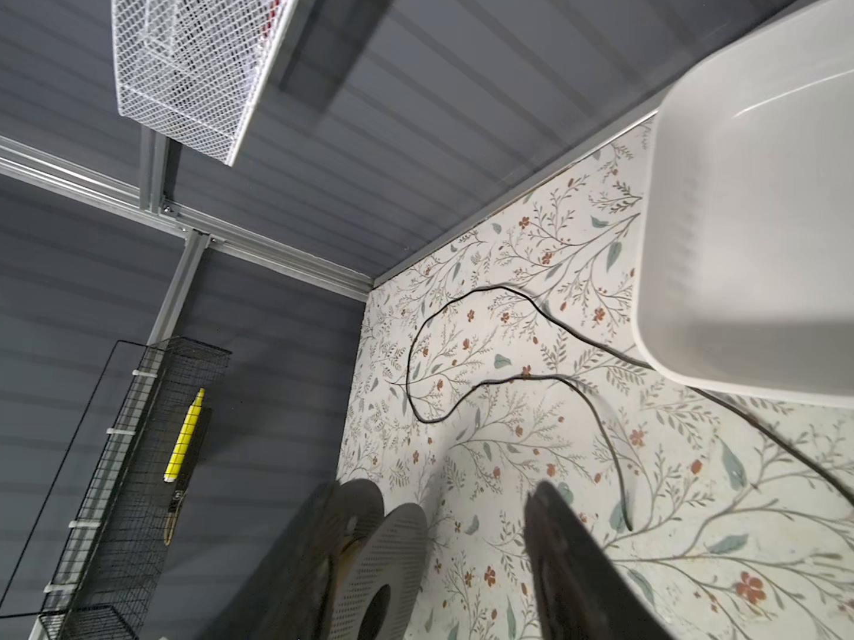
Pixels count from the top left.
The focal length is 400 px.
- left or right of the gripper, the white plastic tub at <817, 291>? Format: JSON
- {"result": "right"}
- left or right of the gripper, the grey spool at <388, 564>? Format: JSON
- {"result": "left"}
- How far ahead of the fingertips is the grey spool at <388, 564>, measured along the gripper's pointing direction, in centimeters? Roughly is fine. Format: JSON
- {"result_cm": 16}
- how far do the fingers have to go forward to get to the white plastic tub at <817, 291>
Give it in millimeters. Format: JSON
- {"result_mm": 168}
